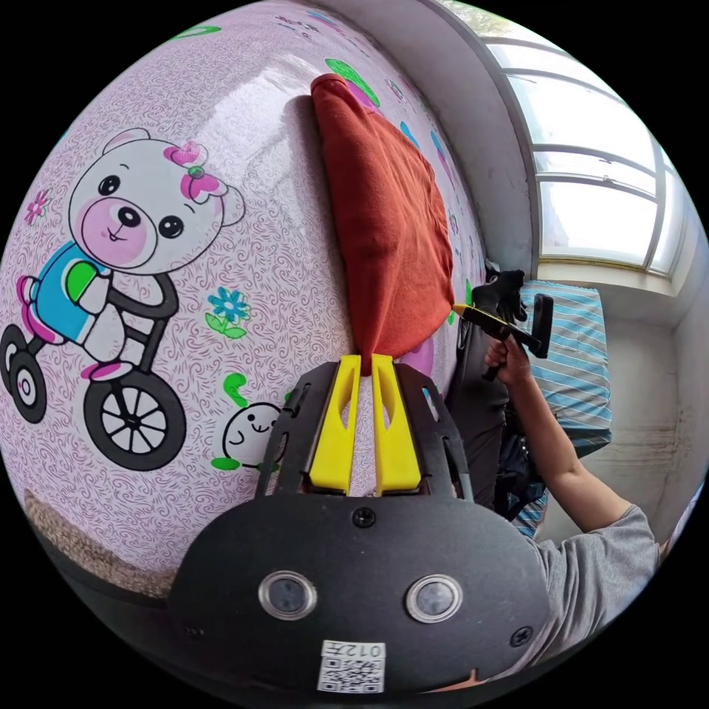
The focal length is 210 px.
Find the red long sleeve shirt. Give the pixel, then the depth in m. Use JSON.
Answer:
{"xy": [391, 221], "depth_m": 0.152}

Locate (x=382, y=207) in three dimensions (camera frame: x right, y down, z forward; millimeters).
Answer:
(20, -125, 144)

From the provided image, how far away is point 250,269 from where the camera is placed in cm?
10.7

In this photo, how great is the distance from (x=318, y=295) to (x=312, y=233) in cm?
4.8

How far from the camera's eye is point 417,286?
9.55 inches

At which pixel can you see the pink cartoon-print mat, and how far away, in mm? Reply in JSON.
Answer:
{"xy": [258, 244], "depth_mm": 108}

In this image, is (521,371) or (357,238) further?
(521,371)

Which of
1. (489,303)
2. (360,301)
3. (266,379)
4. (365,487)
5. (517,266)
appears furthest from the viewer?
(517,266)

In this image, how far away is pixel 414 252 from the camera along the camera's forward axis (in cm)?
22.4

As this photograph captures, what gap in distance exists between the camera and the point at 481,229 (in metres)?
1.18

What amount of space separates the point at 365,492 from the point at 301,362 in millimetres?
170

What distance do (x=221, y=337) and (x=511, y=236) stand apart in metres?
1.79

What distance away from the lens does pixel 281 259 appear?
12.1 centimetres

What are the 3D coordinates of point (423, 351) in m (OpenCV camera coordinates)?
(0.100, -0.012, 0.313)

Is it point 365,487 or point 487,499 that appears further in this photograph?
point 487,499

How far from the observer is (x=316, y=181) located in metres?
0.13

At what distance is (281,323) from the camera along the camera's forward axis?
4.99 inches

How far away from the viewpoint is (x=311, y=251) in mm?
139

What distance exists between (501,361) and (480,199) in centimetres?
131.2
